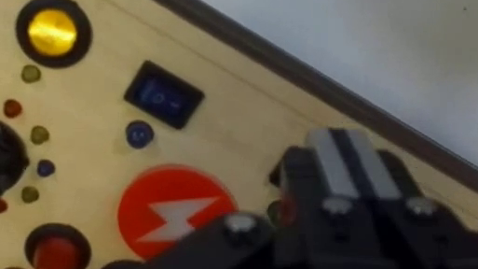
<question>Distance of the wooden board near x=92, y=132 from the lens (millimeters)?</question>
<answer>214 millimeters</answer>
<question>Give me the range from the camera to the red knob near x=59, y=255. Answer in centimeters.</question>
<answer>22.4 centimeters</answer>
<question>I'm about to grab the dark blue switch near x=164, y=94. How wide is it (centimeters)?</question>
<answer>2.1 centimeters</answer>
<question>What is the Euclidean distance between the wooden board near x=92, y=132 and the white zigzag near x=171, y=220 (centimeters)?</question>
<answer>3.9 centimeters</answer>
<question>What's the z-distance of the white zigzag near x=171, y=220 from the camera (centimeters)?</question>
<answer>22.3 centimeters</answer>
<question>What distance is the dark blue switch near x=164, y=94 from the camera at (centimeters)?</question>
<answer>20.7 centimeters</answer>
